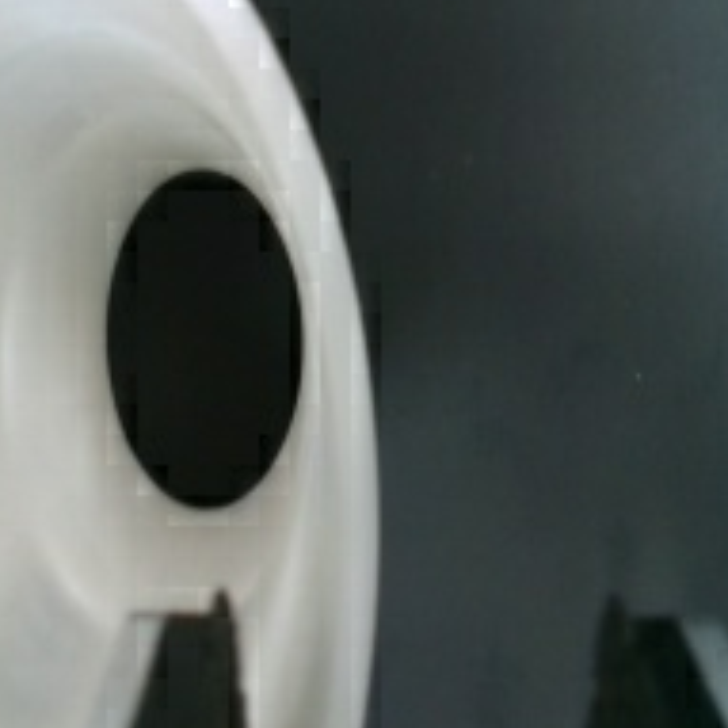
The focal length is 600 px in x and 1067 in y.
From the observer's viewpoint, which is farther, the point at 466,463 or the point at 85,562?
the point at 466,463

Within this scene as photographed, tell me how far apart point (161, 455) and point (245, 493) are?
0.078 ft

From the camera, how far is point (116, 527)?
0.15 m

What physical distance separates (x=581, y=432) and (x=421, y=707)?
0.209ft

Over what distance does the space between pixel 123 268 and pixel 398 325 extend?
7.5 centimetres

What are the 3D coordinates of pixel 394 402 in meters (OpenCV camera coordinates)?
(0.009, 0.006, 0.169)

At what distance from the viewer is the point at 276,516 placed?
0.16 meters

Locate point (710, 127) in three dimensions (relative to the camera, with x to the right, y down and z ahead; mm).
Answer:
(96, -37, 163)

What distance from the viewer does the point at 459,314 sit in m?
0.17

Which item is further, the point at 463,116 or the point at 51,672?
the point at 463,116

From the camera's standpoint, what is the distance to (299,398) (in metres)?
0.17

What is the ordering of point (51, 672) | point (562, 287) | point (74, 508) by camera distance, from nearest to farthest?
point (51, 672), point (74, 508), point (562, 287)

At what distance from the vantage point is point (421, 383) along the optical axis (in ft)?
0.55

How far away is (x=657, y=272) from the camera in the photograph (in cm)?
16.6

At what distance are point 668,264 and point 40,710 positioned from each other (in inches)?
6.41

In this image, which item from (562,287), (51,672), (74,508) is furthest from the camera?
(562,287)

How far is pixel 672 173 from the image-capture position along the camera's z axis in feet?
0.54

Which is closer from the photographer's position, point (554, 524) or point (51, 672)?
point (51, 672)

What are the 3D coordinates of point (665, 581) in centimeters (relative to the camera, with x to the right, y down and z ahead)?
(8.7, 3.5, 17.2)

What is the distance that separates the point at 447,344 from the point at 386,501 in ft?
0.10

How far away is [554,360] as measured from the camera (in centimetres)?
16.7

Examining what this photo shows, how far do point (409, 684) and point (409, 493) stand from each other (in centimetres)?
3.1

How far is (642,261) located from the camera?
0.17 metres
